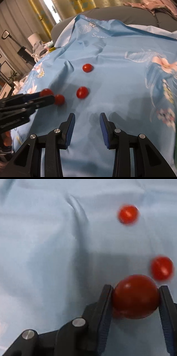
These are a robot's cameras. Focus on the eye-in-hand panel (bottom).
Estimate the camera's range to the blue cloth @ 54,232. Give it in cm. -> Approximately 19.2 cm
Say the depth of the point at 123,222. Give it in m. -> Approximately 0.220 m
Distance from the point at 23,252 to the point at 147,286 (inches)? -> Approximately 6.1 in
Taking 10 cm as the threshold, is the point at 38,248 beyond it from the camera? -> Yes
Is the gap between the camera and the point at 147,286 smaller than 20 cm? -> Yes
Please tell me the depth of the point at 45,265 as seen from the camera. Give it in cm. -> Approximately 18.5 cm
